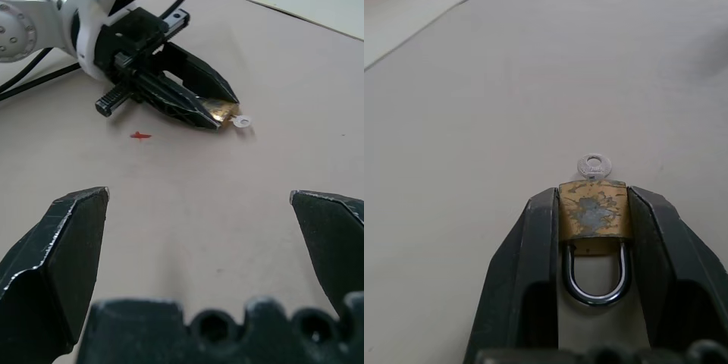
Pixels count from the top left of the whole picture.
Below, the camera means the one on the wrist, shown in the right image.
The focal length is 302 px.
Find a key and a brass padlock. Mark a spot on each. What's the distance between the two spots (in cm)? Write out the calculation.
Key: at (593, 167), depth ~ 11.6 cm
Brass padlock: at (593, 211), depth ~ 9.0 cm
Offset across the image ~ 1.5 cm
Depth offset = 11.6 - 9.0 = 2.6 cm
Straight-line distance = sqrt(offset across the image**2 + depth offset**2) = sqrt(1.5**2 + 2.6**2) = 3.0 cm
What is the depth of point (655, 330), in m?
0.067
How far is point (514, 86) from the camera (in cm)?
15.9
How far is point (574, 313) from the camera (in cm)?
8.5
